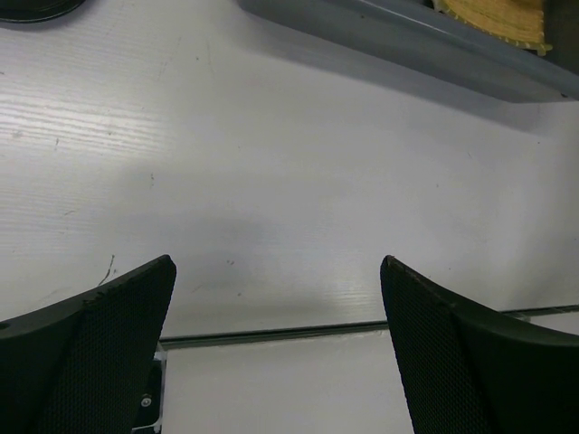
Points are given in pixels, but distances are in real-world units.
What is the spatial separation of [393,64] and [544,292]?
1.653ft

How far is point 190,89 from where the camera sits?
1.138 feet

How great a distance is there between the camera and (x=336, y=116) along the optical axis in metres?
0.415

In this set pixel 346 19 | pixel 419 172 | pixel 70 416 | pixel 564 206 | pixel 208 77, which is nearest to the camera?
pixel 70 416

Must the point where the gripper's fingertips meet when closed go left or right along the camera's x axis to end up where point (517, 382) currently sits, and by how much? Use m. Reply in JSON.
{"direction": "right", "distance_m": 0.044}

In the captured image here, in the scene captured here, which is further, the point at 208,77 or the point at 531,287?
the point at 531,287

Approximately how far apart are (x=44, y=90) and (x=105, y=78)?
0.050 meters

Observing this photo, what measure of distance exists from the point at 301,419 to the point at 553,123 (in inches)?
23.57

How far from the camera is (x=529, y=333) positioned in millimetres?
71

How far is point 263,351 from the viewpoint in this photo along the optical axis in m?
0.420

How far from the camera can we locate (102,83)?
0.317 metres

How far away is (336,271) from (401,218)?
11.6cm

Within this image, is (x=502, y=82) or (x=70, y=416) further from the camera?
(x=502, y=82)

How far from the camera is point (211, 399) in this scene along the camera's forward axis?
403 millimetres

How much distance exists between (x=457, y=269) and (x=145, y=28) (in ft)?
1.668

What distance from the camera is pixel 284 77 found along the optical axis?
15.07 inches

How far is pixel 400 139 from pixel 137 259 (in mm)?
344

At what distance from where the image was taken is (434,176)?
1.607ft

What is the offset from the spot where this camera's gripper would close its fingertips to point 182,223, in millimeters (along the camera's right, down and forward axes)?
(-104, -13, 215)

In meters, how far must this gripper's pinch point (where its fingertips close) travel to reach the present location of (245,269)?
0.257

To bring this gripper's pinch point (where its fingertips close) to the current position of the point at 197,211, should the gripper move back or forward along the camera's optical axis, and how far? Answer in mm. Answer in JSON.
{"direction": "forward", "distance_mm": 219}

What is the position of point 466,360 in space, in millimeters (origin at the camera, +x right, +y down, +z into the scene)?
(38, 30, 75)

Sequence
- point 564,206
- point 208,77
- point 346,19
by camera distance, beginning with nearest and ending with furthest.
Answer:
point 346,19 < point 208,77 < point 564,206

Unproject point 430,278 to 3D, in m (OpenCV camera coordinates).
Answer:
(0.205, 0.084, 0.517)

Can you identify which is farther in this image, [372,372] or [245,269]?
[372,372]

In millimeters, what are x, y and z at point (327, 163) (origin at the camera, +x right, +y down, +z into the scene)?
(44, -67, 420)

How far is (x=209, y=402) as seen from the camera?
40.3 cm
